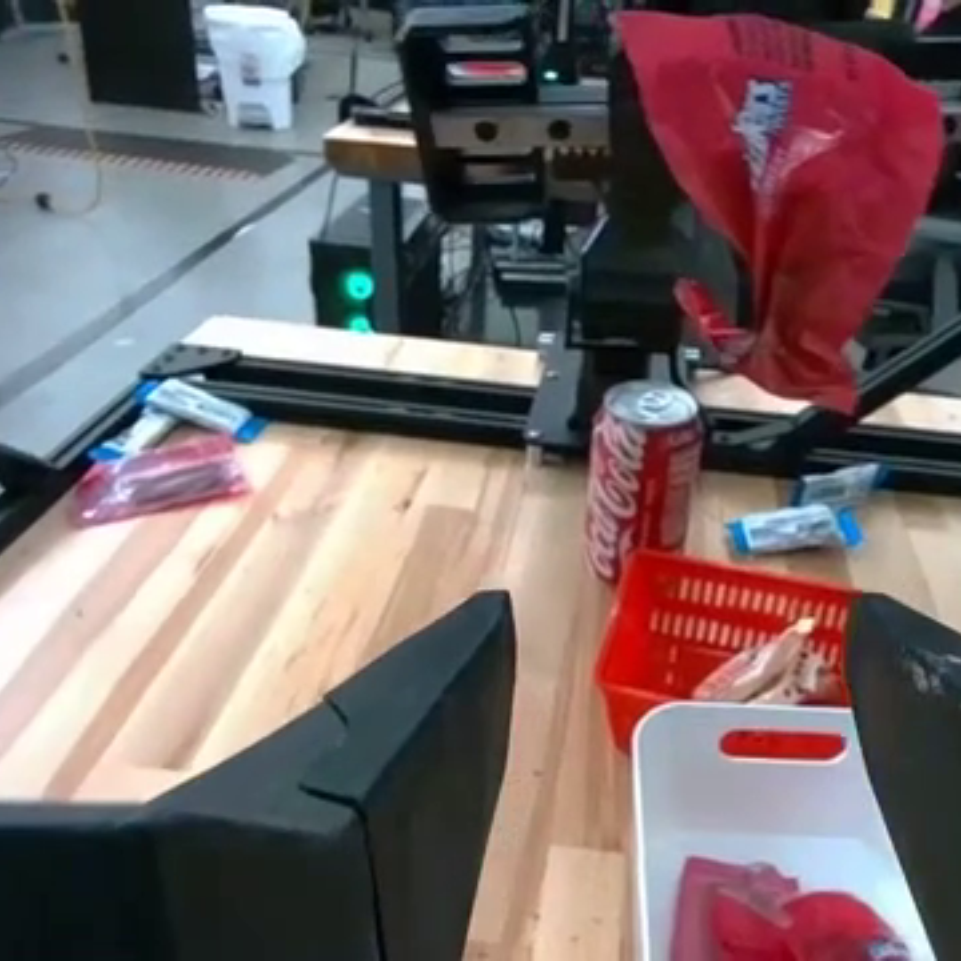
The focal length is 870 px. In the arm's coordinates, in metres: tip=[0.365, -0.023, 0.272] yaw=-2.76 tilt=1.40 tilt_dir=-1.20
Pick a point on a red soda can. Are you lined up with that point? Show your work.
Red soda can: at (644, 441)
Where the gripper would land if it went straight down: below the image
Error right in the image ≈ 0.019 m
Error up in the image ≈ 0.354 m
Image right, in the arm's axes = (cos(yaw), sin(yaw)) = (cos(-2.76), sin(-2.76)) = (-0.928, -0.372)
Image up, in the arm's axes = (-sin(yaw), cos(yaw)) = (0.372, -0.928)
Move = error right × image right + error up × image up = 0.019 × (-0.928, -0.372) + 0.354 × (0.372, -0.928) = (0.114, -0.336) m
Goal = tip + move = (0.365, -0.023) + (0.114, -0.336) = (0.479, -0.359) m
Length of the move = √(0.114² + (-0.336)²) = 0.355 m
Lined up (within 0.02 m)? 0.355 ≥ 0.02, so no
